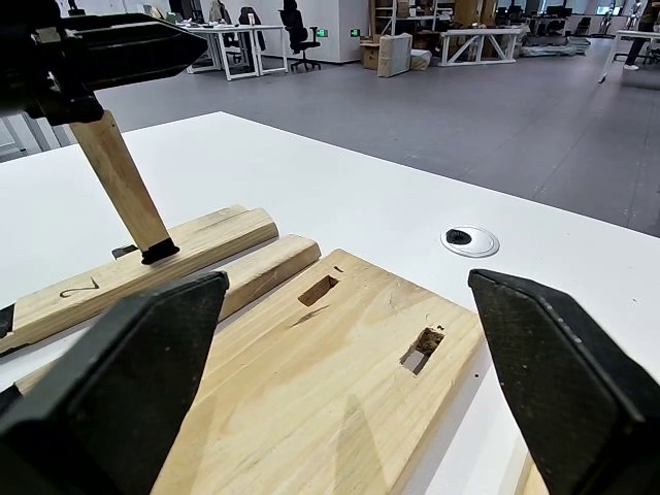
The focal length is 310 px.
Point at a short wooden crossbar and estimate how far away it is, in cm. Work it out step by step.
Position in the image: (125, 186)
Endpoints: (91, 122), (159, 257)
Apparent span = √((159 - 91)² + (257 - 122)²) = 151 px
Actual span ≈ 11.3 cm
Distance = focal length · actual span / apparent span = 310 · 11.3 / 151 = 23.2 cm
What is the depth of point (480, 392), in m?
0.20
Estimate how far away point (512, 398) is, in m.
0.07
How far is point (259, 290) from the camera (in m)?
0.26
